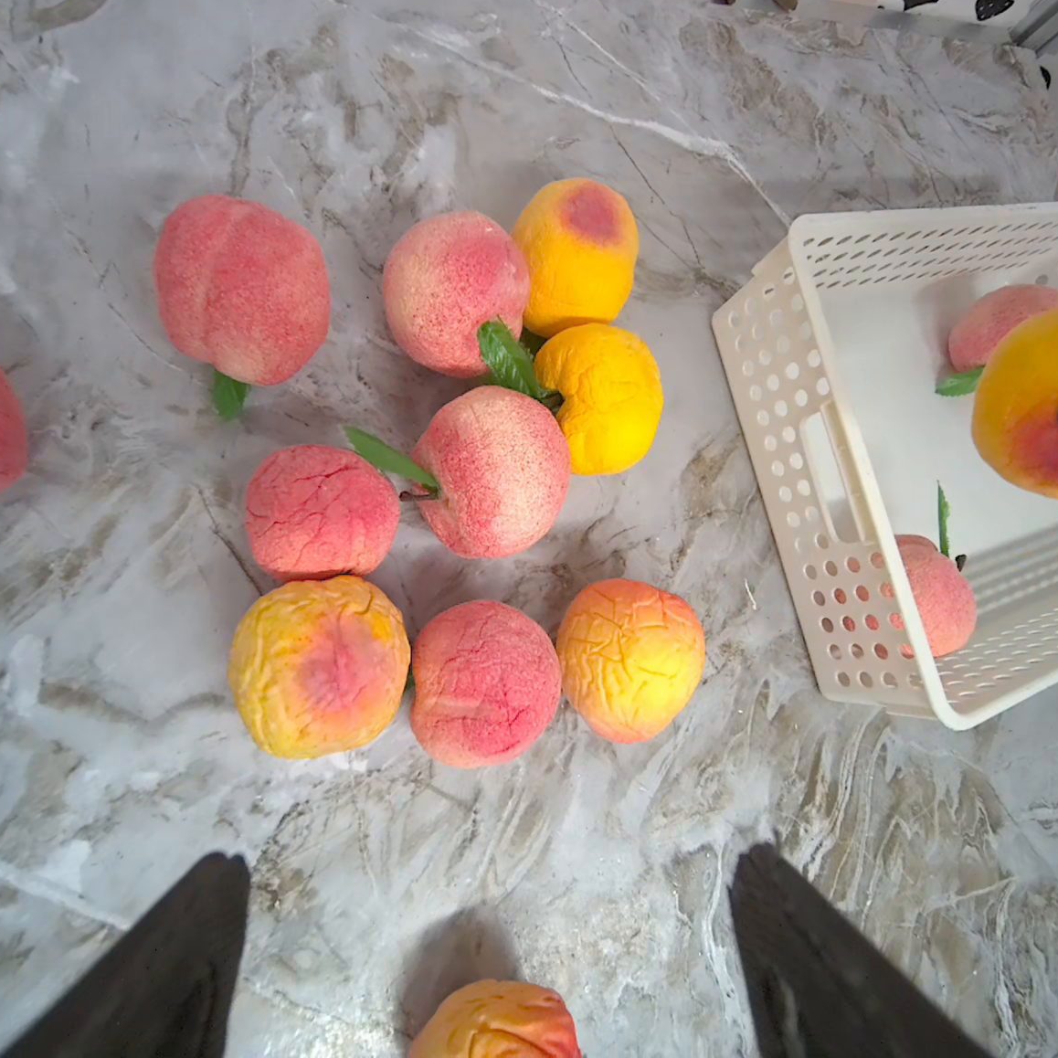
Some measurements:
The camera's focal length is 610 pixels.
Reading the picture like a line of English text, which of the pink peach near <485, 663> or the pink-red peach near <241, 279> would you reach first?
Answer:
The pink-red peach
If the photo were cut along a vertical line running between the pink-red peach near <241, 279> and the pink peach near <485, 663>, which piece would hold the pink peach near <485, 663>, the right or left one?
Answer:
Right
